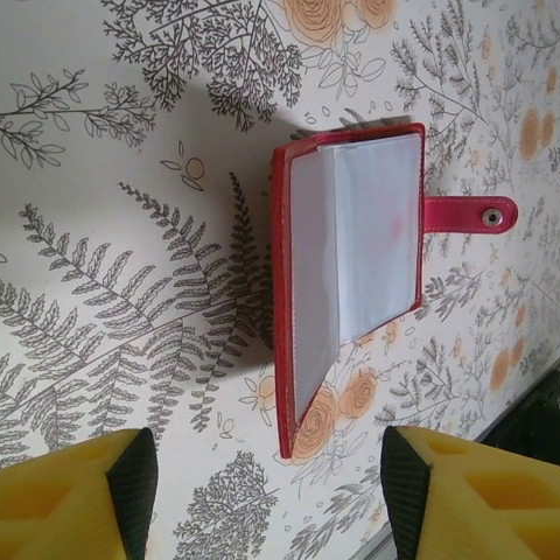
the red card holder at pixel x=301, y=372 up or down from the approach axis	down
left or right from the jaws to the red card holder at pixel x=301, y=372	right
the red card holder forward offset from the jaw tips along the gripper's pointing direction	6.3 cm
